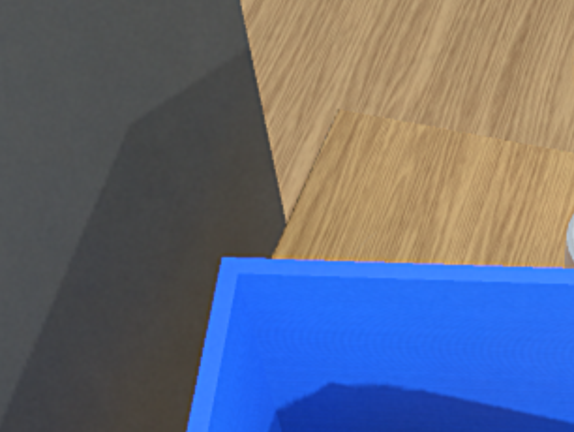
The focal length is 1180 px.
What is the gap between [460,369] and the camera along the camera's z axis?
1.958ft

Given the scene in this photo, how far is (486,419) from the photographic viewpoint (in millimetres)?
634

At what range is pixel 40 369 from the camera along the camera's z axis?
2.308 feet

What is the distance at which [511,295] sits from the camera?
541mm

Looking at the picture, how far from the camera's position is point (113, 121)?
2.407 feet

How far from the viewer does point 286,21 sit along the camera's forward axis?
79.01 inches

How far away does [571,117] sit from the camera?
179.4 cm

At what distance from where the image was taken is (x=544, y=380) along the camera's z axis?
0.59 metres
